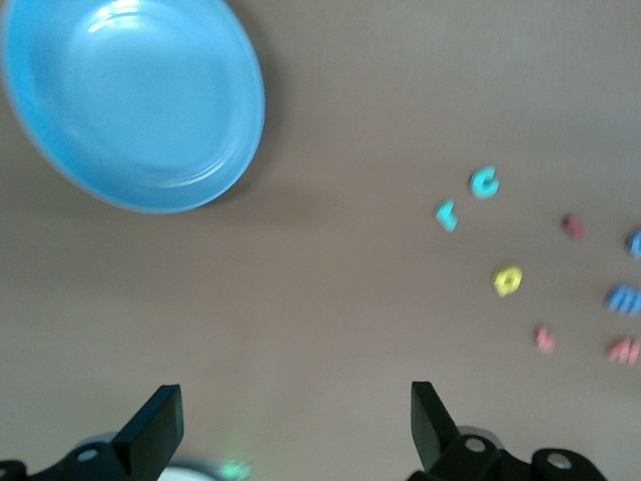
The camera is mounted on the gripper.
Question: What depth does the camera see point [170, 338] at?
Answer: approx. 45.7 centimetres

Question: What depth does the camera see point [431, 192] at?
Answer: approx. 37.3 centimetres

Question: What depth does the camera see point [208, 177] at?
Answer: approx. 35.2 centimetres

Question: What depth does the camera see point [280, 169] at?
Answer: approx. 36.0 centimetres

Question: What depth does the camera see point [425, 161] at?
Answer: approx. 35.8 centimetres

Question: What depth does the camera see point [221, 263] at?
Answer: approx. 40.8 centimetres

